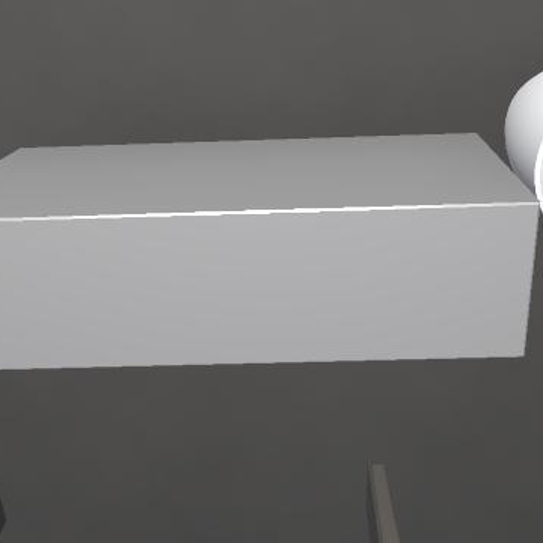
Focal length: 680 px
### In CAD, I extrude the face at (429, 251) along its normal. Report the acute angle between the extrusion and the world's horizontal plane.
90°

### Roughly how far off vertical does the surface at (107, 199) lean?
0°

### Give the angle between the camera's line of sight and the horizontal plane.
66°

